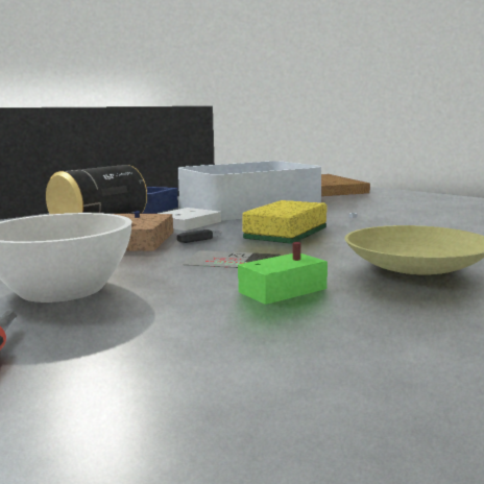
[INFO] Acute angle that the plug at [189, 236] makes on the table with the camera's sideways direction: 33°
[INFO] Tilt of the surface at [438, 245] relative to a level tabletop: 33°
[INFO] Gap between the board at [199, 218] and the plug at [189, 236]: 0.048 m
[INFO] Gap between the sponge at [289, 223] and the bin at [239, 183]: 0.058 m
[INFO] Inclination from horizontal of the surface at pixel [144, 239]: 90°
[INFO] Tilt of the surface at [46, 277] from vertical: 30°
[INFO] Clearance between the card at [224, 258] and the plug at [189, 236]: 0.042 m
